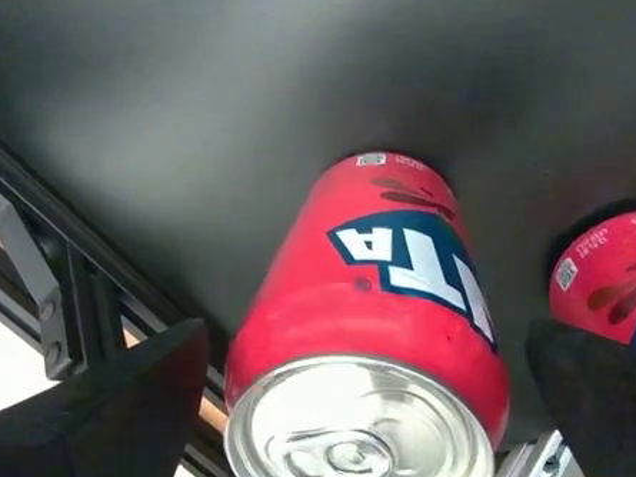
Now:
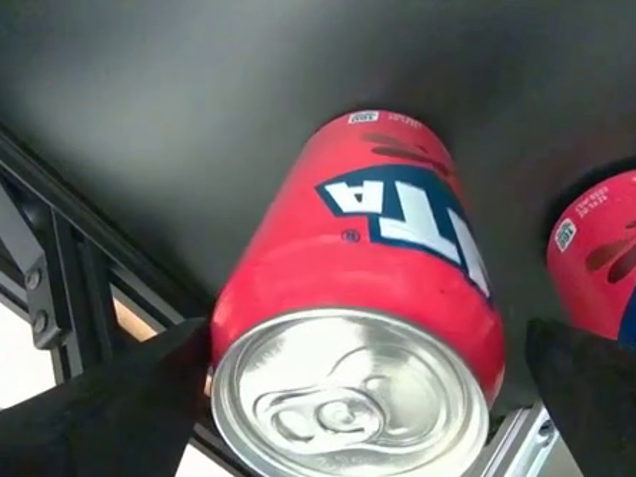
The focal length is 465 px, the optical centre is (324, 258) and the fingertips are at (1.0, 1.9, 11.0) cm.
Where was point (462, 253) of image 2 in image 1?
[467, 299]
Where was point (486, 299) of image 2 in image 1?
[490, 344]
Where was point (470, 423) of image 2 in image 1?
[476, 464]
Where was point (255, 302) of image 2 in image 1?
[269, 347]
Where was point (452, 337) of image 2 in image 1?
[457, 383]
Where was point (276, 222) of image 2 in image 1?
[291, 268]
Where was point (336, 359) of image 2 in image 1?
[346, 402]
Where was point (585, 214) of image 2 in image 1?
[585, 255]
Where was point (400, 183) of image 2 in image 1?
[408, 230]
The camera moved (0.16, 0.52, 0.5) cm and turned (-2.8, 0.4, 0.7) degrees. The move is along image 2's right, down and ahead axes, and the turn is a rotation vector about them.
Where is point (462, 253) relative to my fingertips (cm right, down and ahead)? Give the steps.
Match in image 1: (467, 299)
Lens distortion: small
Without the rotation = (467, 299) rotated by (2.8, -0.4, -0.7) degrees = (463, 274)
Parallax in y = 274 − 253 = 21 px
Pixels from centre = 274 − 258 = 16 px
Depth = (focal length × move down − pixels from centre × move ahead) / parallax = (465 × 0.52 − 16 × 0.5) / 21 = (241.8 − 8) / 21 = 233.8 / 21 = 11.1 cm
Right of the camera = (x − centre x) × depth / focal length = (462 − 324) × 11.1 / 465 = 3.3 cm
Down from the camera = (y − centre y) × depth / focal length = (253 − 258) × 11.1 / 465 = -0.1 cm
Offset = (right, down, depth) − fingertips = (3.3, -0.1, 11.1) − (1.0, 1.9, 11.0) = (2.3, -2.0, 0.1) cm
Is that point where the fingertips would close? no
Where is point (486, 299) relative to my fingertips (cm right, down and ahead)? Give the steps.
Match in image 1: (490, 344)
Lens distortion: small
Without the rotation = (490, 344) rotated by (2.8, -0.4, -0.7) degrees = (486, 319)
Parallax in y = 319 − 299 = 20 px
Pixels from centre = 319 − 258 = 61 px
Depth = (focal length × move down − pixels from centre × move ahead) / parallax = (465 × 0.52 − 61 × 0.5) / 20 = (241.8 − 30.5) / 20 = 211.3 / 20 = 10.6 cm
Right of the camera = (x − centre x) × depth / focal length = (486 − 324) × 10.6 / 465 = 3.7 cm
Down from the camera = (y − centre y) × depth / focal length = (299 − 258) × 10.6 / 465 = 0.9 cm
Offset = (right, down, depth) − fingertips = (3.7, 0.9, 10.6) − (1.0, 1.9, 11.0) = (2.7, -1.0, -0.4) cm
Is that point where the fingertips would close? maybe
